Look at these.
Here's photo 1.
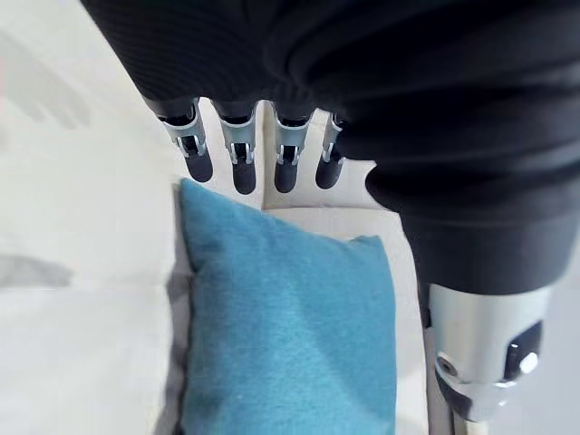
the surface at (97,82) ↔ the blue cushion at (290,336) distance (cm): 29.7
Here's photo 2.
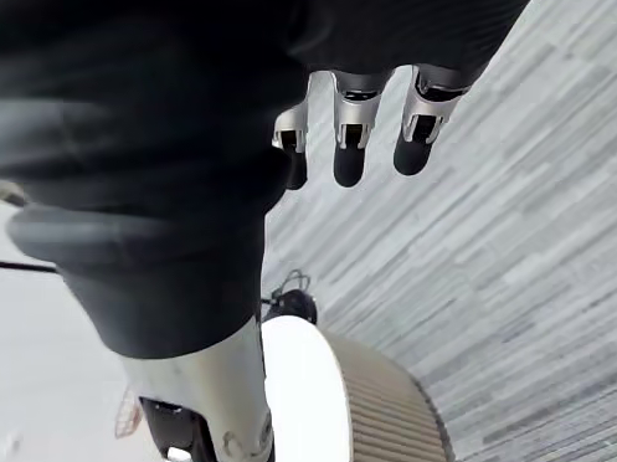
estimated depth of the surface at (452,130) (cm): 99.8
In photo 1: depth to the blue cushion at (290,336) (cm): 28.9
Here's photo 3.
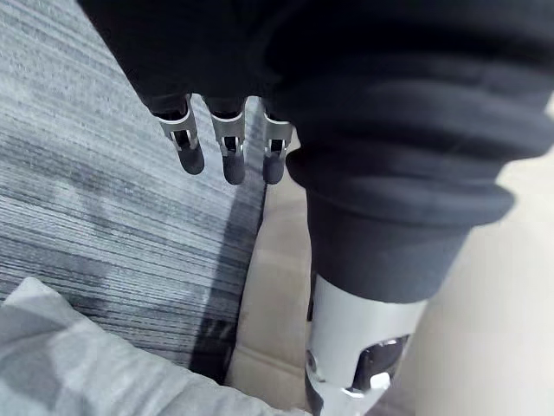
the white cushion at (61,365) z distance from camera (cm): 19.3
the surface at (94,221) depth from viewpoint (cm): 31.3
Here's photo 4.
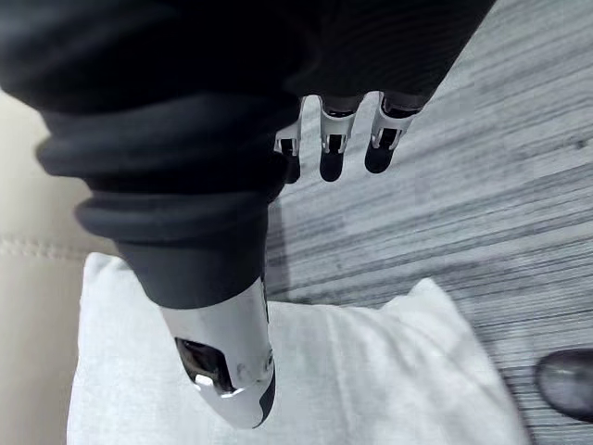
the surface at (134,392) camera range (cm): 18.6
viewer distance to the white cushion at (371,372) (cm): 25.3
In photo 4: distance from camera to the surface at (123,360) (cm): 19.8
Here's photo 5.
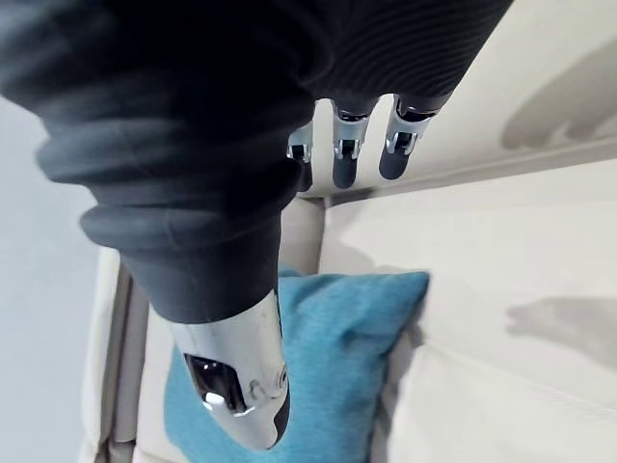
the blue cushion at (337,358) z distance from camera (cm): 32.4
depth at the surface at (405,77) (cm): 7.8
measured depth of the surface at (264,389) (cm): 7.3
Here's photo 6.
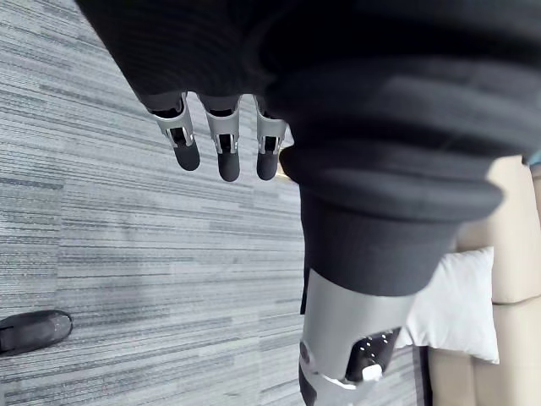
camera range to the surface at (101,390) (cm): 49.9
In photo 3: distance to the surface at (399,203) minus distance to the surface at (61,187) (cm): -24.4
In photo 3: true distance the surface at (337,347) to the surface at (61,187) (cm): 35.3
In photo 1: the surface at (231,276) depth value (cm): 28.4
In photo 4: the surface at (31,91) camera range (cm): 4.2
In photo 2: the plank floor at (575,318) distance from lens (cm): 58.6
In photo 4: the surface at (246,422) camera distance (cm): 8.2
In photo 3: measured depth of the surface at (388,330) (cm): 7.6
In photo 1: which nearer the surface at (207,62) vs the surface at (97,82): surface at (207,62)
